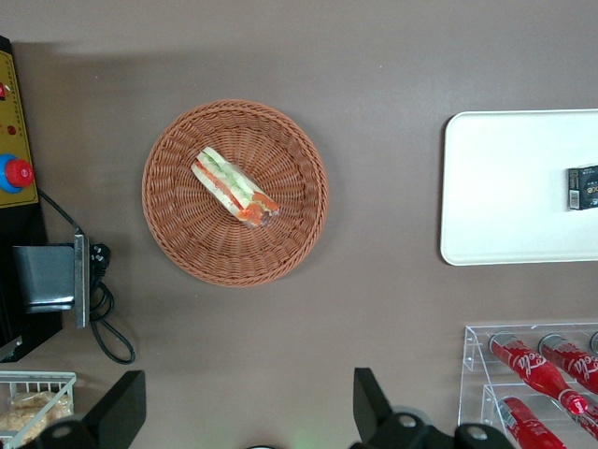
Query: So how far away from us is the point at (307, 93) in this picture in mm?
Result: 597 millimetres
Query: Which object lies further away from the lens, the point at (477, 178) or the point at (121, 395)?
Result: The point at (477, 178)
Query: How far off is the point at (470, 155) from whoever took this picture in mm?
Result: 621 millimetres
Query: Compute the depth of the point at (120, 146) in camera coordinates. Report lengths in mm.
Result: 605 millimetres
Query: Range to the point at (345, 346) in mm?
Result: 684 millimetres
